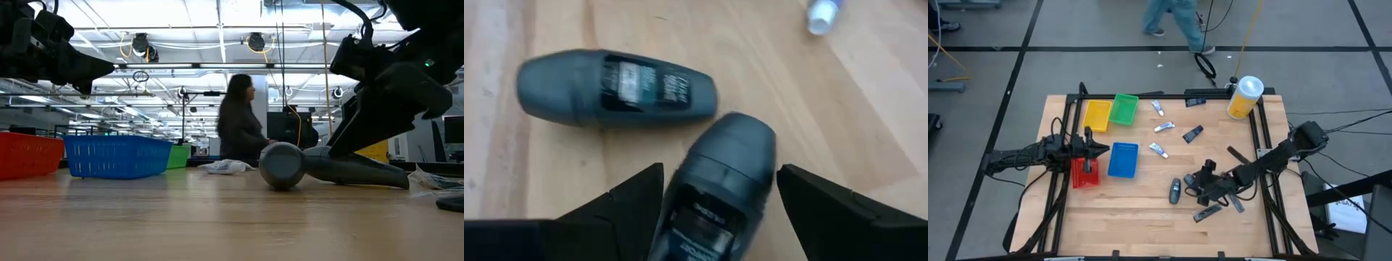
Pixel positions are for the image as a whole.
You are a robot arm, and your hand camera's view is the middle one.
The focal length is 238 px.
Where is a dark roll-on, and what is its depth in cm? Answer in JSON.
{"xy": [713, 195], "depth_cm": 9.3}
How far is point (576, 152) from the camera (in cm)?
14.7
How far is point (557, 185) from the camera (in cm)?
13.8
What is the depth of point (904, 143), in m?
0.16
